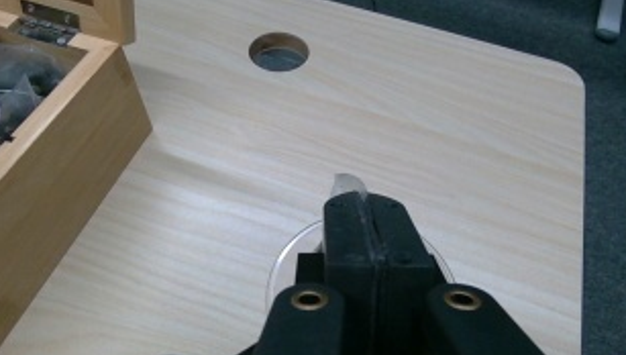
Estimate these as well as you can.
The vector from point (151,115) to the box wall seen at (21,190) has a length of 4.9 inches.
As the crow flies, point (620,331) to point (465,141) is 33.0 inches.
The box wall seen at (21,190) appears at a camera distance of 8.5 inches.
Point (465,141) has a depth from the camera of 12.9 inches.
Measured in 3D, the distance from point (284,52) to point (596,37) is 58.6 inches.
